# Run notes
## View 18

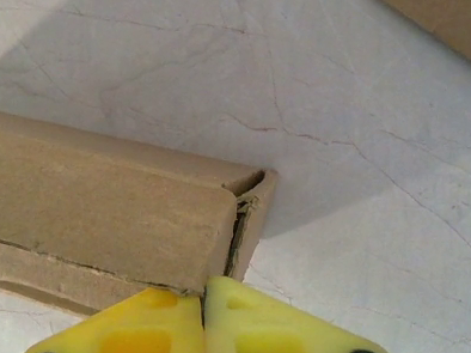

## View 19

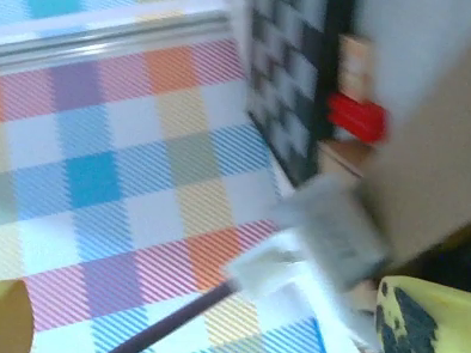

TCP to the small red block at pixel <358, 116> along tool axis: 33.9 centimetres.
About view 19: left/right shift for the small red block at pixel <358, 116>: 15.3 centimetres to the right.
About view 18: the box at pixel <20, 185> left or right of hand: Left.
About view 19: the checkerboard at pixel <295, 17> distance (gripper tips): 43.5 centimetres.
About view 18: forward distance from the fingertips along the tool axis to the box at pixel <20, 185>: 2.8 centimetres.
